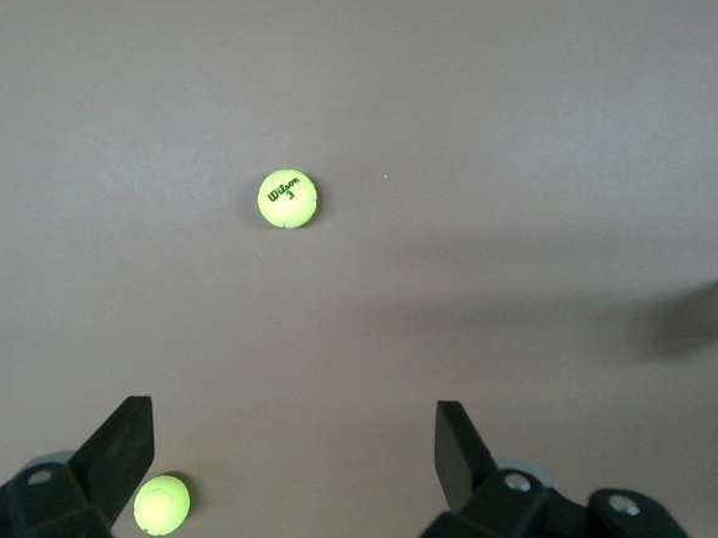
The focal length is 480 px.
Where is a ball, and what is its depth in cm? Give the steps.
Location: (287, 196)
Edges: (258, 198), (316, 198)
Apparent size = 316 − 258 = 58 px
Real size ≈ 6.6 cm
Depth = focal length × real size / apparent size = 480 × 6.6 / 58 = 54.6 cm
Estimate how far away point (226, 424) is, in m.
0.62
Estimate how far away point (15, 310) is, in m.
0.61
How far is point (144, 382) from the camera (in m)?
0.62
